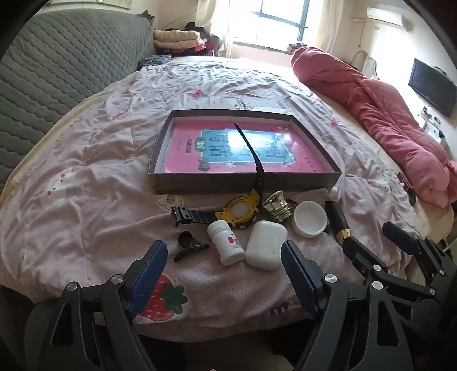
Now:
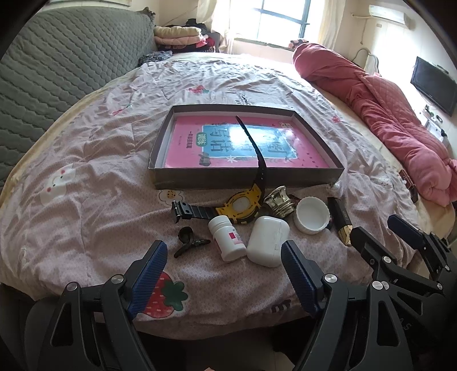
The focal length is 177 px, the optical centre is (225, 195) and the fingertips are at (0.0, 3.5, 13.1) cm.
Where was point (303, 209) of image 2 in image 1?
[300, 213]
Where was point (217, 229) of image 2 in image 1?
[216, 234]
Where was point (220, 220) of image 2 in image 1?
[219, 225]
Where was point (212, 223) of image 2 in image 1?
[211, 228]
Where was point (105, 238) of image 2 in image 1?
[105, 242]
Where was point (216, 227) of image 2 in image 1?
[215, 231]
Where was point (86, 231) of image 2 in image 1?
[86, 235]
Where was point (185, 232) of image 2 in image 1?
[185, 237]
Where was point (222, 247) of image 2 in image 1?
[221, 251]
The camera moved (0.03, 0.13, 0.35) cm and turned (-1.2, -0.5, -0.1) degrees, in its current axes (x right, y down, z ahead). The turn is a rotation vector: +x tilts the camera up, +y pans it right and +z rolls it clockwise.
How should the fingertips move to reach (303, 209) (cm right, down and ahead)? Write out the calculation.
In image 1: (300, 213)
Lens distortion: small
Corrected for the turn = (300, 213) rotated by (1.2, 0.5, 0.1) degrees = (302, 209)
Disparity in x = 302 - 303 = -1 px, too small to triangulate
Estimated depth ≈ 22.0 cm
Right of the camera ≈ 10.4 cm
Down from the camera ≈ 1.9 cm
From the fingertips = (right, down, depth) - fingertips = (10.4, 1.9, 22.0) - (0.0, 3.5, 13.1) = (10.4, -1.6, 8.9) cm
Would the fingertips close on that exact spot? no
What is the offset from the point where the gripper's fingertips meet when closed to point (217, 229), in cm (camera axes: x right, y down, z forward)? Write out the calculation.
In image 1: (216, 234)
Lens distortion: small
Corrected for the turn = (216, 234) rotated by (1.2, 0.5, 0.1) degrees = (218, 230)
Disparity in x = 218 - 217 = 1 px, too small to triangulate
Estimated depth ≈ 18.7 cm
Right of the camera = (x - centre x) * depth / focal length = (217 - 225) * 18.7 / 177 = -0.8 cm
Down from the camera = (y - centre y) * depth / focal length = (229 - 195) * 18.7 / 177 = 3.6 cm
From the fingertips = (right, down, depth) - fingertips = (-0.8, 3.6, 18.7) - (0.0, 3.5, 13.1) = (-0.8, 0.1, 5.6) cm
Would the fingertips close on that exact spot? no
